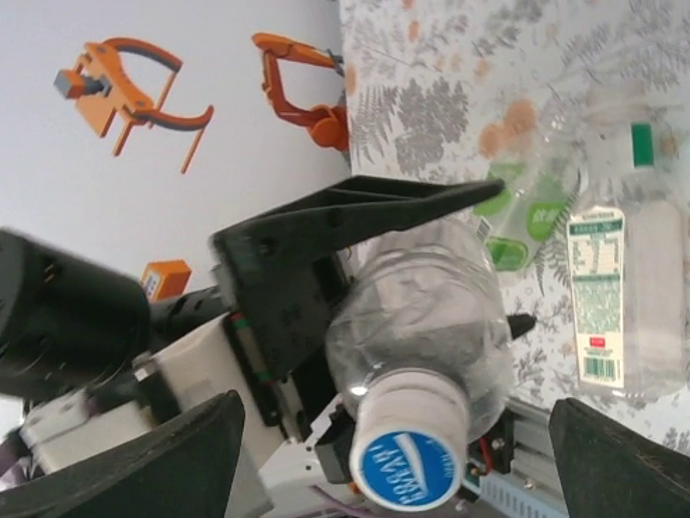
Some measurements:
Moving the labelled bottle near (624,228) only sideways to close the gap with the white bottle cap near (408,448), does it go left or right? left
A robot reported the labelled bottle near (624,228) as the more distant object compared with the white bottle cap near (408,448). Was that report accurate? yes
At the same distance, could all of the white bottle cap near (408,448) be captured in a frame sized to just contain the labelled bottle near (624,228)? yes
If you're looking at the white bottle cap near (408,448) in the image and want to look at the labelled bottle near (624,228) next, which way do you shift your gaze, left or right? right
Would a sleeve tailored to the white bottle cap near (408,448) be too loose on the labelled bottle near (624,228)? no
